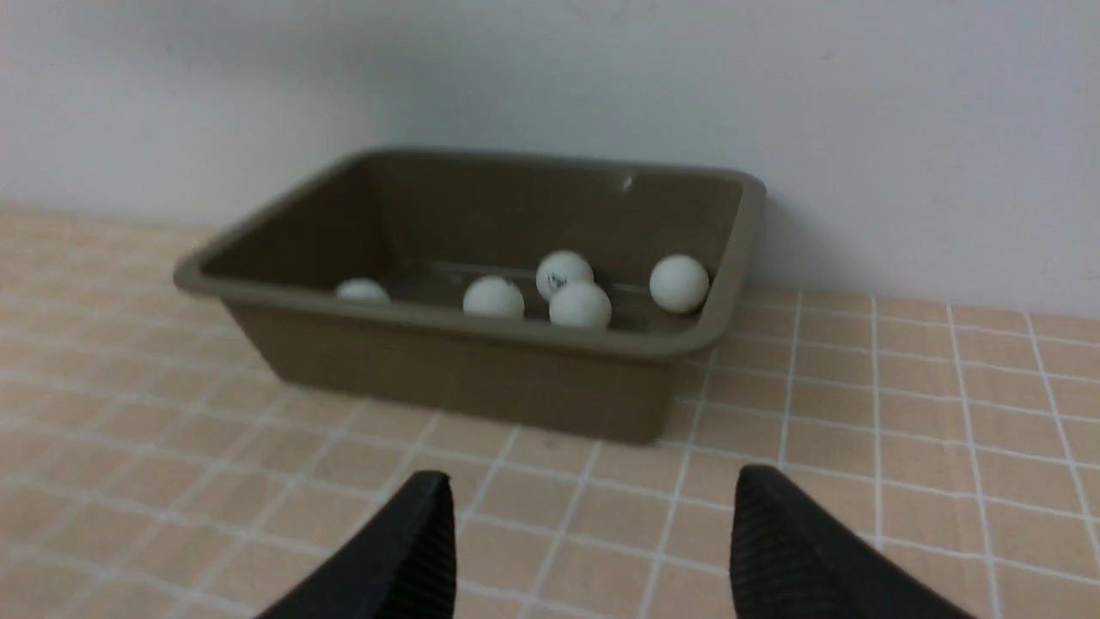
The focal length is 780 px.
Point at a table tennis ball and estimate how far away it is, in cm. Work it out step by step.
Location: (677, 278)
Endpoints: (666, 309), (692, 258)
Size in the image = √((692 − 666)² + (309 − 258)²) = 57 px
Real size ≈ 3.9 cm
Depth = focal length × real size / size in the image = 780 × 3.9 / 57 = 53.4 cm
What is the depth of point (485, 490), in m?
0.41
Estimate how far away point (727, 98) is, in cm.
50.7
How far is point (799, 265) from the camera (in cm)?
55.7
